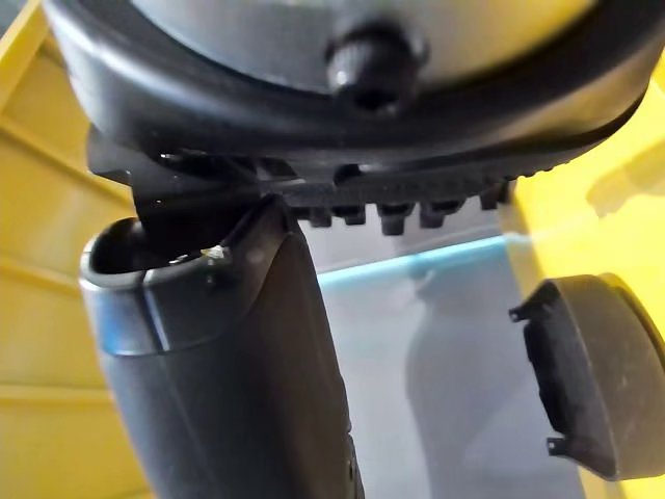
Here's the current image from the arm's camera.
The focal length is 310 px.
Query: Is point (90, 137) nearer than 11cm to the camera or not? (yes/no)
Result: Yes.
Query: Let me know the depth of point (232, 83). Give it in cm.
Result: 4.6
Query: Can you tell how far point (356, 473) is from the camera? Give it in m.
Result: 0.100
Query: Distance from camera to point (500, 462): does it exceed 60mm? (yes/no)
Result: Yes.
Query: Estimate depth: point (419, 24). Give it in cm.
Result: 3.9
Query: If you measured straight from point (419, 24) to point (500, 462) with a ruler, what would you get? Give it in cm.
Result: 17.7
